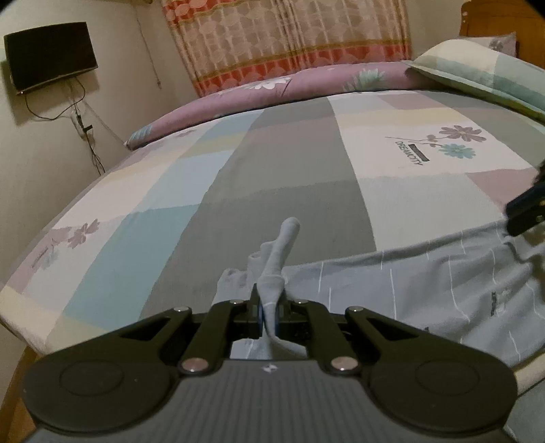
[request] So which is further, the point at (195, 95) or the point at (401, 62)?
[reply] The point at (195, 95).
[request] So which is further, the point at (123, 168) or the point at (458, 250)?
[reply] The point at (123, 168).
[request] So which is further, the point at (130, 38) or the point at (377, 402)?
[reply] The point at (130, 38).
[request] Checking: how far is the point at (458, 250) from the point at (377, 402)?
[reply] Around 20.5 centimetres.
